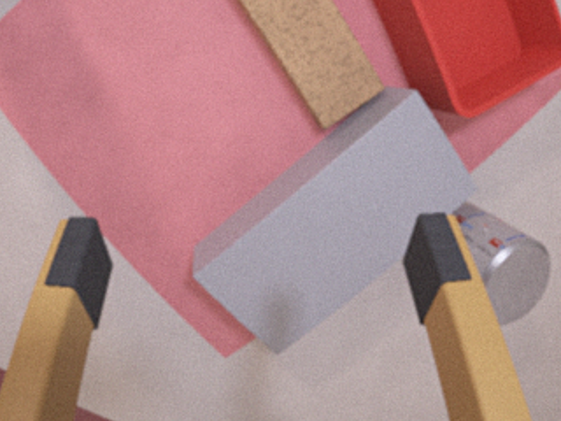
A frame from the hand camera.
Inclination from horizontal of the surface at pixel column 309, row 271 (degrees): 0
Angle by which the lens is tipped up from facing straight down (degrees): 21
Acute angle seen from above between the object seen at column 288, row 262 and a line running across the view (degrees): 39
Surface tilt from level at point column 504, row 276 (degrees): 1
